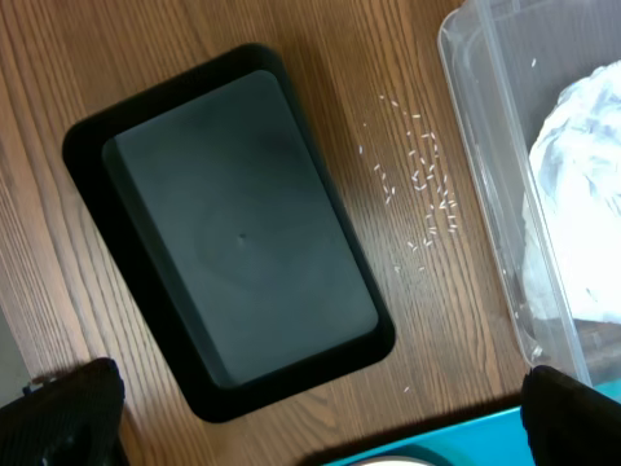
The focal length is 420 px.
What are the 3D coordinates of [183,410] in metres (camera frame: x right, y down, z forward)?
(-0.121, 0.170, 0.404)

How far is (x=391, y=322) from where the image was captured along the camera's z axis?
379 millimetres

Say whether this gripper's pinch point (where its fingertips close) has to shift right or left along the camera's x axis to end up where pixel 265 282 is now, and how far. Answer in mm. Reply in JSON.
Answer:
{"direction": "left", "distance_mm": 42}

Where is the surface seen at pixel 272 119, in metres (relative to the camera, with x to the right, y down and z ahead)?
(-0.032, -0.096, 0.357)

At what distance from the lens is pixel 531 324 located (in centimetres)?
36.9

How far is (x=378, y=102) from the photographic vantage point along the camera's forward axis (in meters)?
0.35

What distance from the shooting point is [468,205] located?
1.185 ft

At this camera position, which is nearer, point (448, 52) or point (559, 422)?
point (559, 422)

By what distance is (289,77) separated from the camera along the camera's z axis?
13.83 inches

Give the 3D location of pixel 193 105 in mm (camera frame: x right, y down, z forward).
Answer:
(-99, -108, 358)

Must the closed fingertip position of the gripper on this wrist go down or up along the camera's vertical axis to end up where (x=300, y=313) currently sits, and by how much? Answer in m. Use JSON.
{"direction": "down", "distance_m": 0.039}

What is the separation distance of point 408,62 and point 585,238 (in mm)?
204

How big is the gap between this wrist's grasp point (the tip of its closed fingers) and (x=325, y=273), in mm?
280

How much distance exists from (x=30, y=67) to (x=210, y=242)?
0.21 meters

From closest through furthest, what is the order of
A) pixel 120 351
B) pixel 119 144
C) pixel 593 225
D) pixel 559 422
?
pixel 559 422 → pixel 593 225 → pixel 119 144 → pixel 120 351

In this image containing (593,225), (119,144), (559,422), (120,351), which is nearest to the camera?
(559,422)

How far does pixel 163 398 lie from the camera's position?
402 mm

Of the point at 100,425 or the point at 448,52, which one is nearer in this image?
the point at 100,425

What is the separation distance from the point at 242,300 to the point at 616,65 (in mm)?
363

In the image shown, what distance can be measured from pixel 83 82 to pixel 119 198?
10.2cm

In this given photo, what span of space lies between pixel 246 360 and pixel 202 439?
0.09 m

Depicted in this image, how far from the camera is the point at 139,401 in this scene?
1.326ft

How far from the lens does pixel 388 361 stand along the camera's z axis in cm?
38.7

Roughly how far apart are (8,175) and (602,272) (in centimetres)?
51.6

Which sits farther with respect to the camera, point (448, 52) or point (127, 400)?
point (127, 400)

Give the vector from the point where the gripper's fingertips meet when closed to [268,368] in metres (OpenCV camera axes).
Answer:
(-0.041, 0.091, 0.296)

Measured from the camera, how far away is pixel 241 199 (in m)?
0.37
